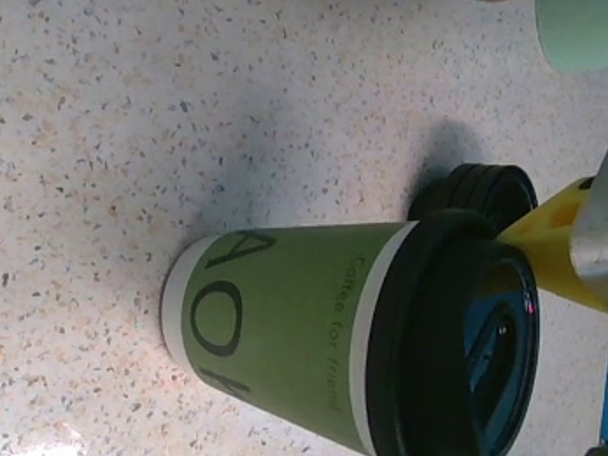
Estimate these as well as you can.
Does pixel (86, 434) lie beyond 400 mm of the camera? Reply YES or NO. -> NO
How far from the camera would you say pixel (98, 442) is? -> It's 249 mm away.
how far is it pixel (98, 442) to pixel (470, 20) -> Straight line: 335 mm.
Is pixel (148, 279) less than 500 mm from the camera? Reply YES or NO. -> YES
Pixel (205, 156) vs pixel (500, 99): is the first one farther from the camera? Reply YES or NO. -> NO
Depth reading at pixel (249, 76)? -> Estimated at 294 mm.
Looking at this photo, what's the depth of pixel (470, 20)? -> Around 438 mm.
Say how far pixel (500, 99) is from pixel (86, 434). -> The distance is about 357 mm.
